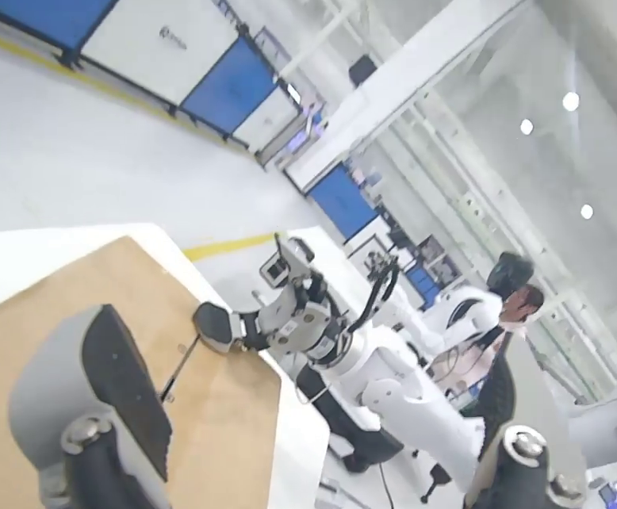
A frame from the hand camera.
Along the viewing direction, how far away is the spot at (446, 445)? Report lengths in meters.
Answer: 0.45
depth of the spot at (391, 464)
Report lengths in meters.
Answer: 2.55
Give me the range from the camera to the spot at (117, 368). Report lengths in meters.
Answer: 0.09
